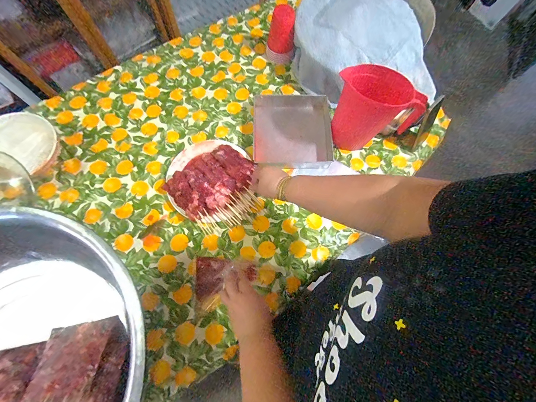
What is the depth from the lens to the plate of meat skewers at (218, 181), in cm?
65.1
